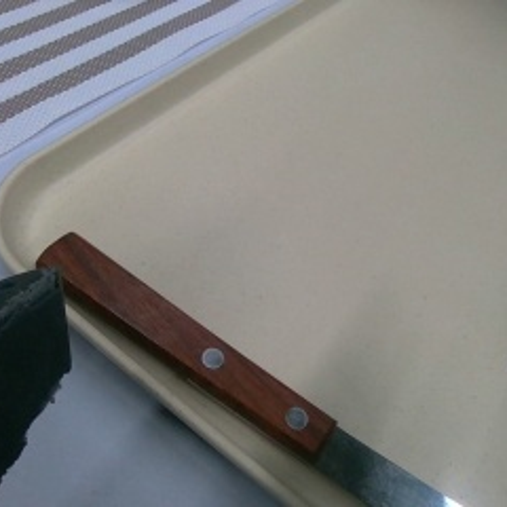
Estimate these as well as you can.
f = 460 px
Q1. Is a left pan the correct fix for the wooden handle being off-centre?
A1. Yes.

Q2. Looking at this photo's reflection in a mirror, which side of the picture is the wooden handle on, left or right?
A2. Right.

